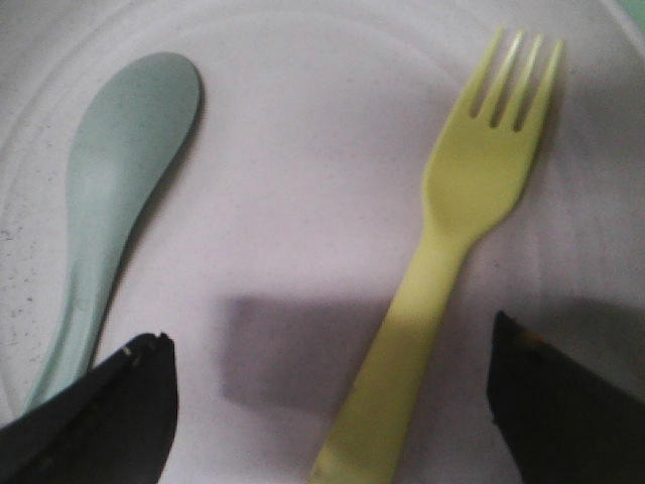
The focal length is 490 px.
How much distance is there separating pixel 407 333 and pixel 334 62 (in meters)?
0.085

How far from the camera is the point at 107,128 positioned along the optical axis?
0.156 m

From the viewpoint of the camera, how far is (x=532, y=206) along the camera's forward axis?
0.451 feet

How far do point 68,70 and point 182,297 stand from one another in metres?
0.086

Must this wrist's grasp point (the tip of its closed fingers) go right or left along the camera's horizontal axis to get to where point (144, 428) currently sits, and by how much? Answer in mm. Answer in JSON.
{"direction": "left", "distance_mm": 38}

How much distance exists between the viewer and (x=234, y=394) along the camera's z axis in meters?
0.152

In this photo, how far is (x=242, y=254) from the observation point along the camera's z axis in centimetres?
15.6

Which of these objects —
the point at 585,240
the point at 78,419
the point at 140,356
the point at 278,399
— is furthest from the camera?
the point at 278,399

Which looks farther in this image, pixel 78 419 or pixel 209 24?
pixel 209 24

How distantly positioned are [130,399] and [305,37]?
0.381ft

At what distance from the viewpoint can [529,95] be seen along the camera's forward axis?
0.134 m

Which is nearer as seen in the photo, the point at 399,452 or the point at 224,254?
the point at 399,452

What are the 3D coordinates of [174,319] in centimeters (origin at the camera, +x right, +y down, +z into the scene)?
(-4.6, 2.8, 15.8)

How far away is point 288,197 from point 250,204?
0.50 inches

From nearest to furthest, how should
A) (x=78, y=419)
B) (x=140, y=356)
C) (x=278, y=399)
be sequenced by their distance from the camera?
(x=78, y=419) → (x=140, y=356) → (x=278, y=399)

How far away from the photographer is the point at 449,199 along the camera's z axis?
13.8 cm

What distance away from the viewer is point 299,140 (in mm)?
155

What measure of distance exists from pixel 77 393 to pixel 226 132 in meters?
0.096

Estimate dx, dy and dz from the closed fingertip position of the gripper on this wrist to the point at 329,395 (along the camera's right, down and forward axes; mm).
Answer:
(0, 16, 29)

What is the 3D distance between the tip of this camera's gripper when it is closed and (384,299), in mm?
35

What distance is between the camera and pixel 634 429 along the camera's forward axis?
71 mm

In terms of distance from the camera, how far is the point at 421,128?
14.7 cm

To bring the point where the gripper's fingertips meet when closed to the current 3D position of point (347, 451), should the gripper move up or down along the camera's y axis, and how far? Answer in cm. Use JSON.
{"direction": "down", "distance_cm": 2.7}

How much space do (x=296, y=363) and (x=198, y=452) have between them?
41 millimetres

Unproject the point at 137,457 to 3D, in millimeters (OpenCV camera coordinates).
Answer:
(-35, 44, 96)

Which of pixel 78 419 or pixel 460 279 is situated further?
pixel 460 279

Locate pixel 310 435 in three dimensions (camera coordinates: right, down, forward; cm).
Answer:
(-0.2, 6.0, 14.6)
